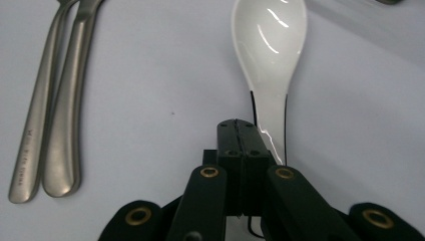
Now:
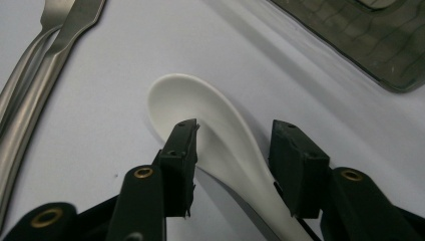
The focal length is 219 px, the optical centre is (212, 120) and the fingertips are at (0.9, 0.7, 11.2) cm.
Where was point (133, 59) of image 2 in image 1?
[159, 16]
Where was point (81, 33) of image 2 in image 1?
[100, 2]
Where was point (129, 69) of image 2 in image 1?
[158, 24]
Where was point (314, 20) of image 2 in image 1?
out of view
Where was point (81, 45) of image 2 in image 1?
[103, 13]
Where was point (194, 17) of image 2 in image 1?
out of view
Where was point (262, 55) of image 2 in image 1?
out of view
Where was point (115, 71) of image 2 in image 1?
[145, 28]
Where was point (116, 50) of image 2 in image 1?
[140, 11]
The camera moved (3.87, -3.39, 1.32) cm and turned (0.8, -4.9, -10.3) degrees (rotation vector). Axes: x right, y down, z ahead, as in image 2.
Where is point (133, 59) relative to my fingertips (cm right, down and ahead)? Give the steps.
Same point in image 1: (159, 16)
Lens distortion: small
Without the rotation = (159, 16) rotated by (-0.8, 4.9, 10.3) degrees = (197, 15)
Disparity in x = 197 - 133 = 64 px
Pixels from centre = 197 - 212 = -15 px
Depth = (focal length * move right - pixels from centre * move ahead) / disparity = (219 * 3.87 - (-15) * 1.32) / 64 = (847.53 - (-19.8)) / 64 = 867.33 / 64 = 13.6 cm
Right of the camera = (x - centre x) * depth / focal length = (133 - 212) * 13.6 / 219 = -4.9 cm
Down from the camera = (y - centre y) * depth / focal length = (59 - 120) * 13.6 / 219 = -3.8 cm
From the fingertips = (right, down, depth) - fingertips = (-4.9, -3.8, 13.6) - (0.9, 0.7, 11.2) = (-5.8, -4.5, 2.4) cm
Between the fingers? no
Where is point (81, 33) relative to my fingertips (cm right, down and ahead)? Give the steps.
Same point in image 1: (100, 2)
Lens distortion: small
Without the rotation = (100, 2) rotated by (-0.8, 4.9, 10.3) degrees = (145, -6)
Disparity in x = 145 - 81 = 64 px
Pixels from centre = 145 - 212 = -67 px
Depth = (focal length * move right - pixels from centre * move ahead) / disparity = (219 * 3.87 - (-67) * 1.32) / 64 = (847.53 - (-88.44)) / 64 = 935.97 / 64 = 14.6 cm
Right of the camera = (x - centre x) * depth / focal length = (81 - 212) * 14.6 / 219 = -8.7 cm
Down from the camera = (y - centre y) * depth / focal length = (33 - 120) * 14.6 / 219 = -5.8 cm
From the fingertips = (right, down, depth) - fingertips = (-8.7, -5.8, 14.6) - (0.9, 0.7, 11.2) = (-9.6, -6.5, 3.4) cm
Between the fingers? no
